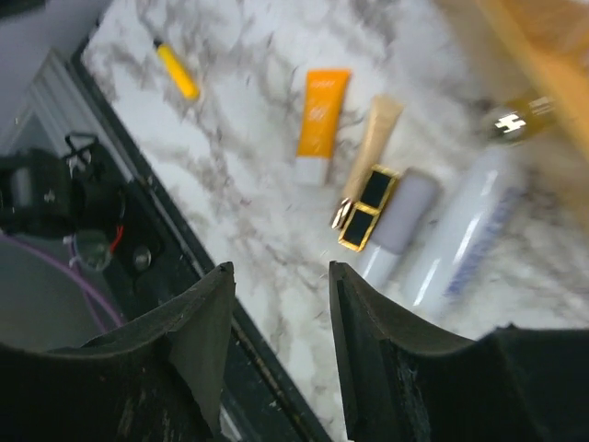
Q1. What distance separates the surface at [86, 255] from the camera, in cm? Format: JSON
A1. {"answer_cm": 50.7}

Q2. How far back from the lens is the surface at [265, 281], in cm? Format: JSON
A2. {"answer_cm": 38.8}

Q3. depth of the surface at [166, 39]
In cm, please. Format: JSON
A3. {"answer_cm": 46.1}

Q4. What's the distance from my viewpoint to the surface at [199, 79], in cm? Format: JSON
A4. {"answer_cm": 43.5}

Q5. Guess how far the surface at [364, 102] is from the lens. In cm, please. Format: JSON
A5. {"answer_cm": 34.7}

